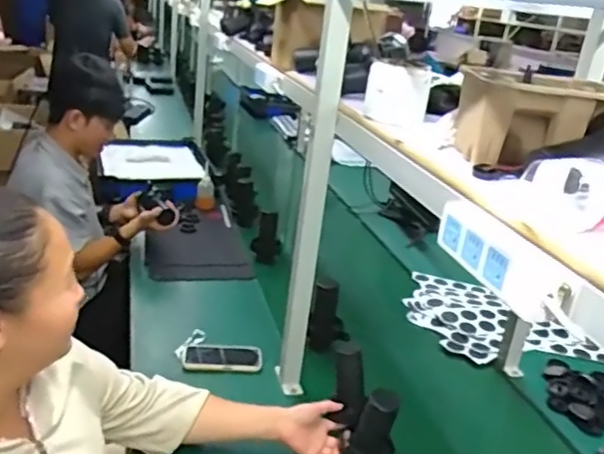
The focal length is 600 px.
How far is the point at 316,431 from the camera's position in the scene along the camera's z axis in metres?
1.07

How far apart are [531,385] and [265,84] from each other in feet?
3.13

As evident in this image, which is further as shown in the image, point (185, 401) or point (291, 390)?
point (291, 390)

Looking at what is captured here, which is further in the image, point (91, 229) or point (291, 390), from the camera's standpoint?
point (91, 229)

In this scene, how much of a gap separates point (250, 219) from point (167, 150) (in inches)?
27.58

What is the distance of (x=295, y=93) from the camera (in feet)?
4.63

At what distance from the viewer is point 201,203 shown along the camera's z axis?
6.784 ft

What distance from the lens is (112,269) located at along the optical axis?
1.91 meters

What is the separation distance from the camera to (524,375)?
1.39 m

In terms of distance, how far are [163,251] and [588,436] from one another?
1.31m

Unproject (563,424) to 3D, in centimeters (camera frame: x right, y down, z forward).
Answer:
(55.9, 42.1, 127.2)

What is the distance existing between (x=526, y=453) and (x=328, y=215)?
137.6 centimetres

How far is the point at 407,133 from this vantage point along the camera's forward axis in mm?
824

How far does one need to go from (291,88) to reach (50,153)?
69.9 centimetres

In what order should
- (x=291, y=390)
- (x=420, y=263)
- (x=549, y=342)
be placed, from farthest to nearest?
1. (x=420, y=263)
2. (x=549, y=342)
3. (x=291, y=390)

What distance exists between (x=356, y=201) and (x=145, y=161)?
2.948 feet

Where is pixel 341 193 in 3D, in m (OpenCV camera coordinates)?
(0.167, -0.140, 2.494)

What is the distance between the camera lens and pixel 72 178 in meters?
1.64

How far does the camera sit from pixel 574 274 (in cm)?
49.9

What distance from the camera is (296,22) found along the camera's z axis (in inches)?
52.67

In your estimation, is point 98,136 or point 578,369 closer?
point 578,369

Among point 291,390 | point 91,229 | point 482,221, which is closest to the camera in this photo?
point 482,221

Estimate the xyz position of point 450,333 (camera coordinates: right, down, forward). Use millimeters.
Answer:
(382, 273, 1529)
